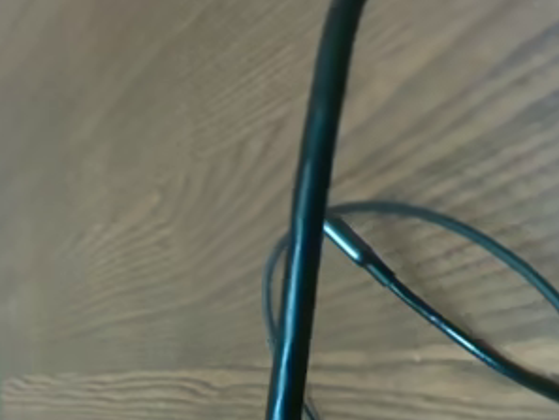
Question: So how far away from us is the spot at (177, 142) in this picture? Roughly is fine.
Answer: 40cm

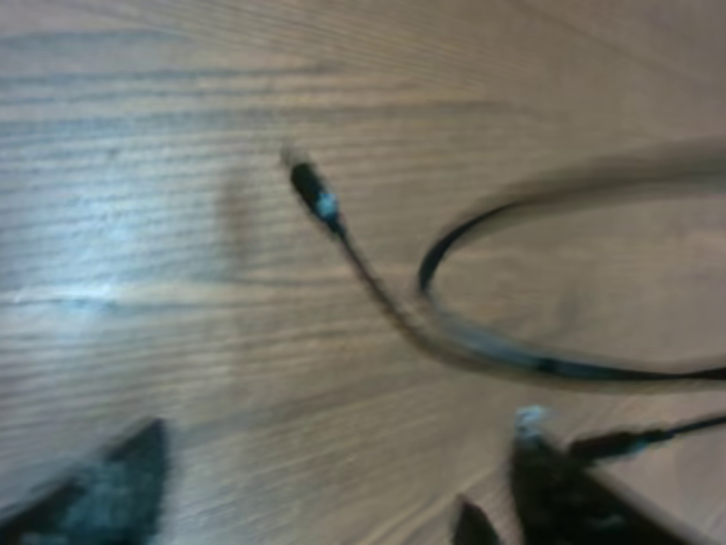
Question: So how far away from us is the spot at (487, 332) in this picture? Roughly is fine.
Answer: 38cm

